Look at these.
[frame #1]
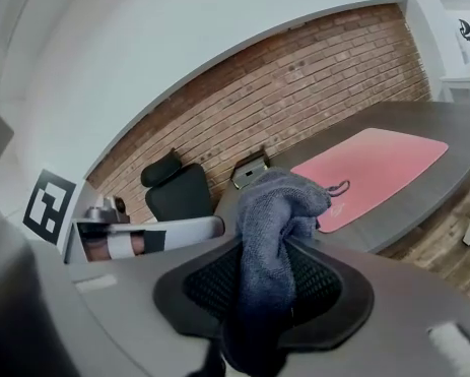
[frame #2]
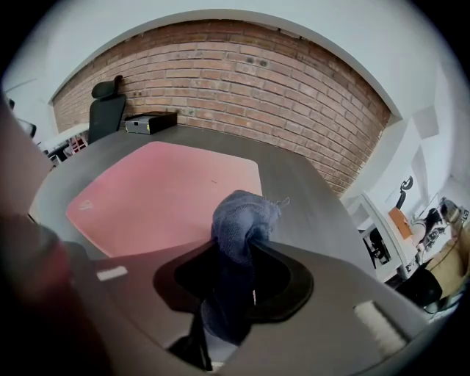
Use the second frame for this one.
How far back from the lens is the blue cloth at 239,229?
3.7 in.
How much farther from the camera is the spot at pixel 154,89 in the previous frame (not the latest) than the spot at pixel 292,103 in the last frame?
10.0 in.
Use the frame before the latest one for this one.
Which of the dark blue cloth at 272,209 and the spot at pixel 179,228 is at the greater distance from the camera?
The spot at pixel 179,228.
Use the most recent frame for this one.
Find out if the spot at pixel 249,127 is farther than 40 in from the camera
No.
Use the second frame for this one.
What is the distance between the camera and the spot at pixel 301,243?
7.5 in.
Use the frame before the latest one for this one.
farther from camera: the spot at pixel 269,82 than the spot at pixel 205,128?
No.
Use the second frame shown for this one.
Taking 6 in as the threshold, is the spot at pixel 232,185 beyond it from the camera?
Yes.
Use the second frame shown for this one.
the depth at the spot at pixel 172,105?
22.6 in.
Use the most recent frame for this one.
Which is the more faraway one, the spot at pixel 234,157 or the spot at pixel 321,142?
The spot at pixel 321,142.
